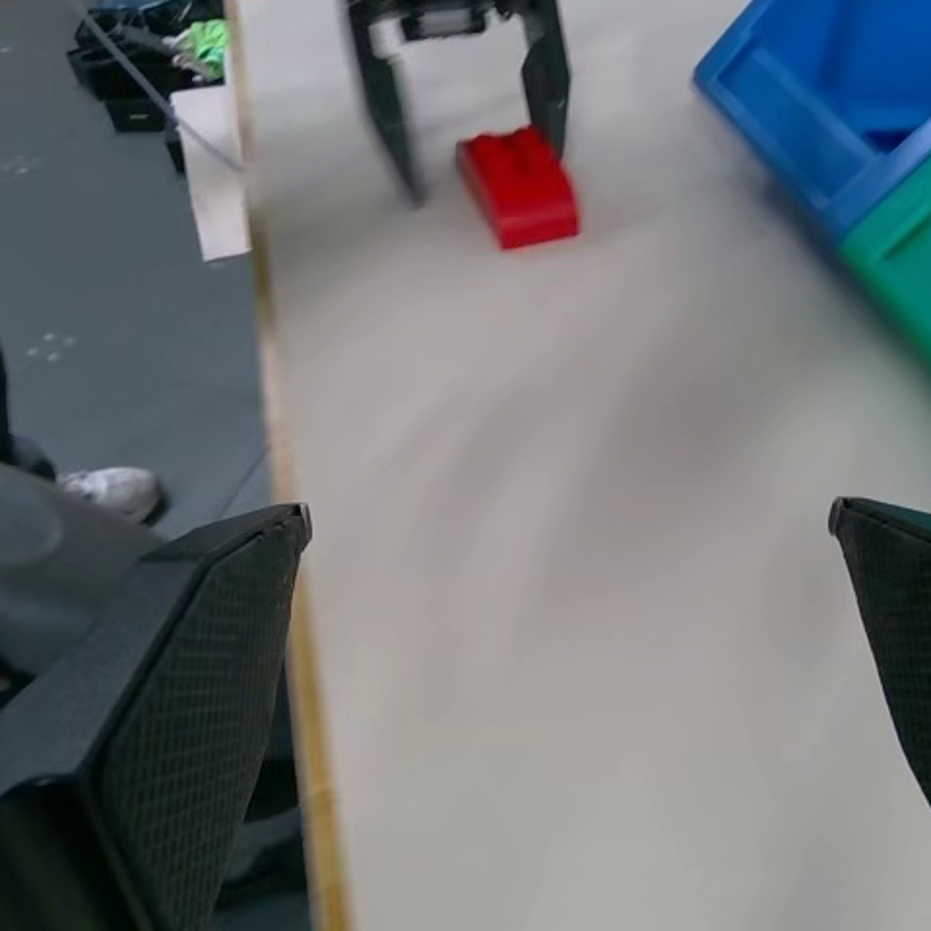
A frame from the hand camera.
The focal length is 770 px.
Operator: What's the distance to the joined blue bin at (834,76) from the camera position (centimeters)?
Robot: 31.2 cm
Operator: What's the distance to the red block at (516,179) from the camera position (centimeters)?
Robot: 28.8 cm
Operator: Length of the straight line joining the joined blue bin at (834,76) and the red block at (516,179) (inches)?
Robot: 5.6 in
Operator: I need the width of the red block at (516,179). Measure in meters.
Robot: 0.035 m
